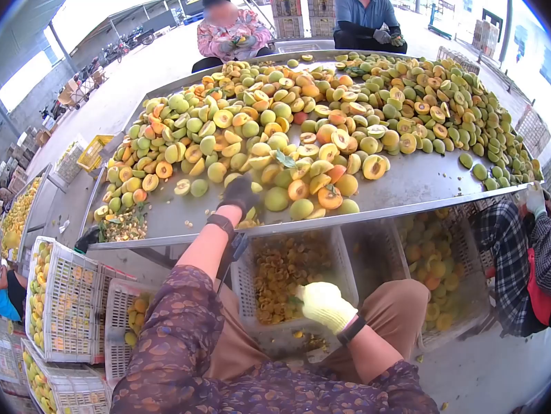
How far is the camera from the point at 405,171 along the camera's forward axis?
1.928 ft

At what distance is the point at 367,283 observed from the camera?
779 mm

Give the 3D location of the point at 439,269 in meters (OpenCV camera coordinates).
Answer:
(0.575, 0.212, 0.556)

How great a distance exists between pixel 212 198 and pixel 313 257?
45.2cm

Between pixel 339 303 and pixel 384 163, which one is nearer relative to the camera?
pixel 339 303

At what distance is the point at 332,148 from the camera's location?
0.561 m

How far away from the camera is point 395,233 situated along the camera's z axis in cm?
61.2

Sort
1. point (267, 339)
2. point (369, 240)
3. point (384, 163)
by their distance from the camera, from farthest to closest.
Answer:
point (369, 240) → point (267, 339) → point (384, 163)

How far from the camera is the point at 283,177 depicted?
21.62 inches

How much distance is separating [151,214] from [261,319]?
535 millimetres

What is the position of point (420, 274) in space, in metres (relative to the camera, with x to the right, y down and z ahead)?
(0.526, 0.240, 0.610)

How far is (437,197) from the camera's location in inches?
20.63

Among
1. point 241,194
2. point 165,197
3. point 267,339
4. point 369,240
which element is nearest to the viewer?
point 241,194

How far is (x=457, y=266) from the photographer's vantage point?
56.7 centimetres

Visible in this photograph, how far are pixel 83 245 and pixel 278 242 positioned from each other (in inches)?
32.54

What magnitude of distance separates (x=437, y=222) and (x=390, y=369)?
74.5cm

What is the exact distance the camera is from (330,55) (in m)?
1.053

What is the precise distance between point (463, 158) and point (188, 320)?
0.983 meters

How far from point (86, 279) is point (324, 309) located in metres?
0.966

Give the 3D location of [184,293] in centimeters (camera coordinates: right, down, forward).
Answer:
(-14.0, 13.3, 28.9)

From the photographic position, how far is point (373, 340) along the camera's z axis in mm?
309

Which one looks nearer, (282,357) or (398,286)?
(398,286)
